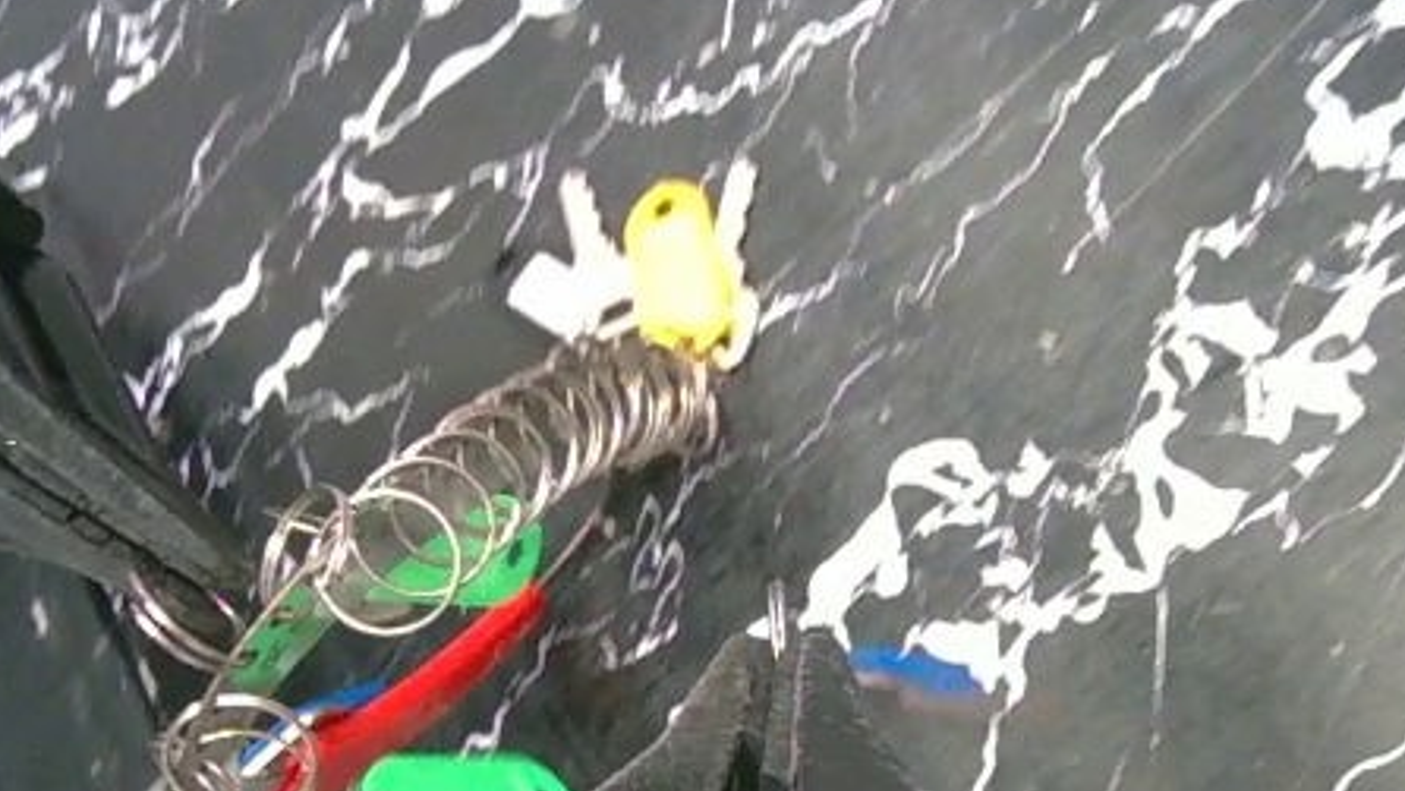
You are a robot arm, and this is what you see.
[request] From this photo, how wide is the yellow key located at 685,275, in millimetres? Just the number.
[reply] 24
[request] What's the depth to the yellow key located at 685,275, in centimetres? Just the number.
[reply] 32.0
